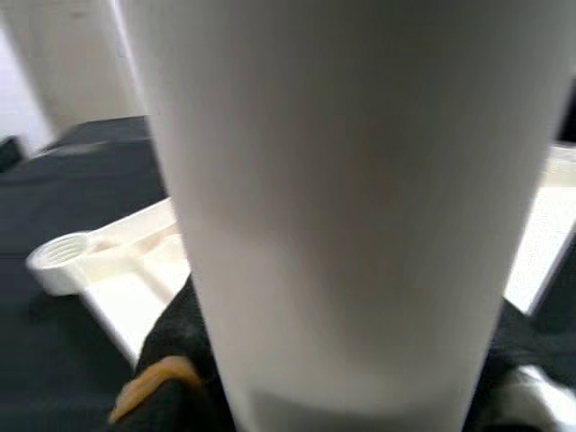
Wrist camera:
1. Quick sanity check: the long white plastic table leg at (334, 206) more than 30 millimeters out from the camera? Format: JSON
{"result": true}
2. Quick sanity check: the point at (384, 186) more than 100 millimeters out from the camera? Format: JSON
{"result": false}
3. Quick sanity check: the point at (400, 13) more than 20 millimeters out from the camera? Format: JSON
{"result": true}
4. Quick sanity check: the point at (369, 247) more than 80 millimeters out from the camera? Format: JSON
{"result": false}
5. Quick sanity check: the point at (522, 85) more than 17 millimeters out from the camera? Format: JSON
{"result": true}
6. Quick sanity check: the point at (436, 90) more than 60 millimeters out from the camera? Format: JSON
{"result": false}
